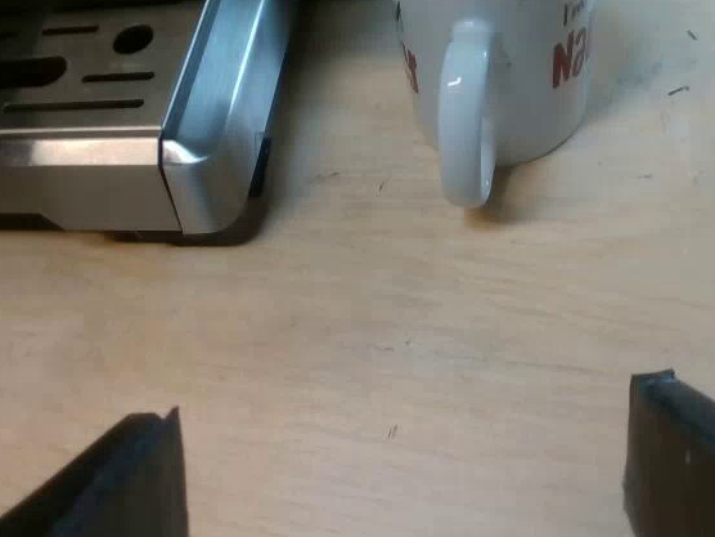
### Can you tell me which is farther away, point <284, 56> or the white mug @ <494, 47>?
point <284, 56>

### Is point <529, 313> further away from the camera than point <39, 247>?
nope

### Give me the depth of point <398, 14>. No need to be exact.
12 inches

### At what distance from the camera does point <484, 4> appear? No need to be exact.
11 inches

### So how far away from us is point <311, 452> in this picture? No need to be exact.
12 inches

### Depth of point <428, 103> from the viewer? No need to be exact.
13 inches

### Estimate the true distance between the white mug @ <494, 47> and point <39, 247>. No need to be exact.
9 inches

